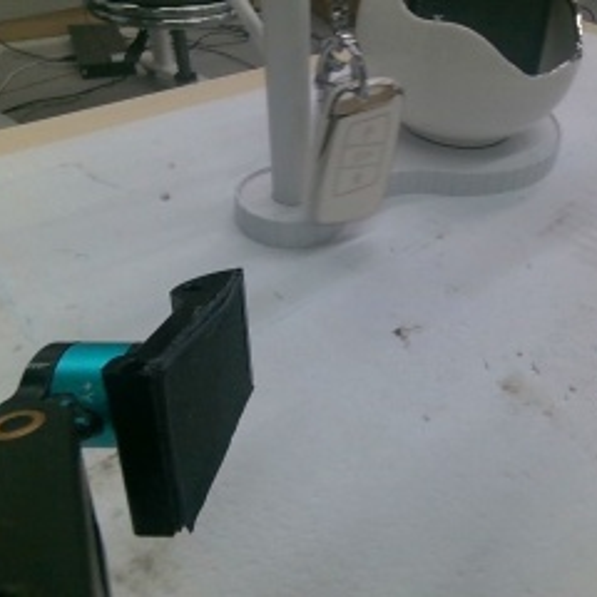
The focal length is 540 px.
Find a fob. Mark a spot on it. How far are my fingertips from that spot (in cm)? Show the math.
Where the fingertips would meet: at (426, 334), depth ≈ 11.4 cm
Fob: at (364, 105), depth ≈ 22.8 cm
Ahead = object depth - fingertip depth = 22.8 - 11.4 = 11.4 cm
Right of the fingertips ≈ -1.7 cm
Down from the fingertips ≈ -8.9 cm
Straight-line distance = √(ahead² + right² + down²) = √(11.4² + (-1.7)² + (-8.9)²) = 14.6 cm
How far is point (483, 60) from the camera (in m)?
0.27
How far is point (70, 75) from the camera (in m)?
1.85
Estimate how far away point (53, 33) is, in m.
2.04
